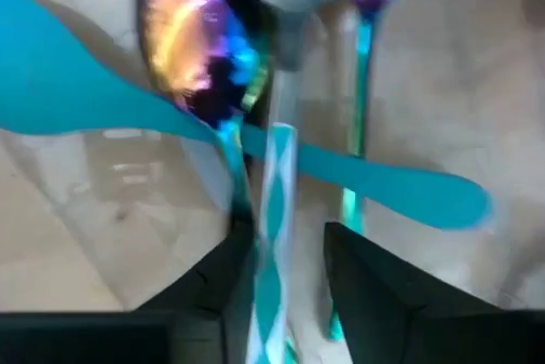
How far sideways, vertically and forward or back is the iridescent spoon at x=189, y=50 from the tool tip in millimeters? Tell me briefly.
Answer:
Looks like 26 millimeters left, 54 millimeters up and 8 millimeters back.
How far sideways, vertically and forward or back is the teal spoon at x=48, y=72 from the tool tip in millimeters? Tell me briefly.
Answer:
Looks like 61 millimeters left, 49 millimeters up and 8 millimeters back.
